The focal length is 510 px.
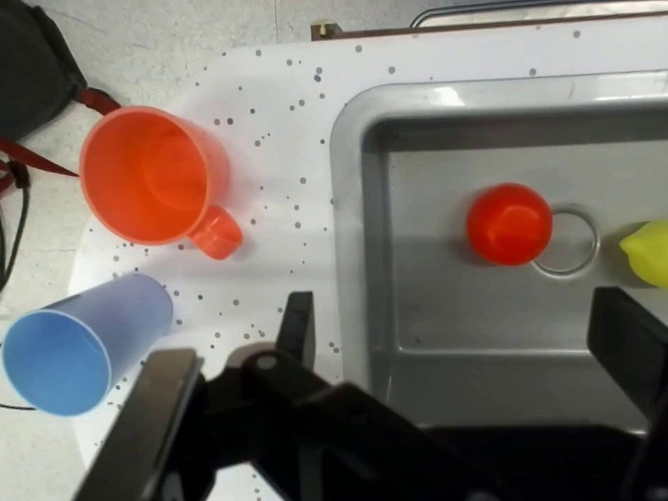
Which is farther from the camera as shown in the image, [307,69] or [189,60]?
[189,60]

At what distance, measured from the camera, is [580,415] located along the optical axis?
254mm

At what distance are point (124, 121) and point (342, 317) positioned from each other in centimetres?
13.3

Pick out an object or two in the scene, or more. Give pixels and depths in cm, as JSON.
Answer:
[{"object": "sink", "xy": [351, 208], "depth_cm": 24.7}, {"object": "drain", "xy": [571, 241], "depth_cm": 28.6}]

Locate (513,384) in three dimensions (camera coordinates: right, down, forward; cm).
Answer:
(10.0, 7.5, 28.0)

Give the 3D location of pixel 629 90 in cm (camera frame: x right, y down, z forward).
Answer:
(12.6, -6.9, 21.1)

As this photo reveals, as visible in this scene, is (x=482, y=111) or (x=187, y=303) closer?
(x=482, y=111)

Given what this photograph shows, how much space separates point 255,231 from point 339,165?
0.055 m

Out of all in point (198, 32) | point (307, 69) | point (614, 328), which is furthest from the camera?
point (198, 32)

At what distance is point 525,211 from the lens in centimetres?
25.4

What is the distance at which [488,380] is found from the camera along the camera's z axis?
11.24 inches

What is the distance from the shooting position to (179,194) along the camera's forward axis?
0.261 m

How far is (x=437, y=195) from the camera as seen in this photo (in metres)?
0.296

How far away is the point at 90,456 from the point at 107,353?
0.132 meters

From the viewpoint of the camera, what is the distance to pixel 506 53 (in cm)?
21.8

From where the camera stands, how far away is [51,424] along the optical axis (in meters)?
1.021

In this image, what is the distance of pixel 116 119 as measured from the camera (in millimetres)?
220

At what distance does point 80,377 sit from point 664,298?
0.307 meters
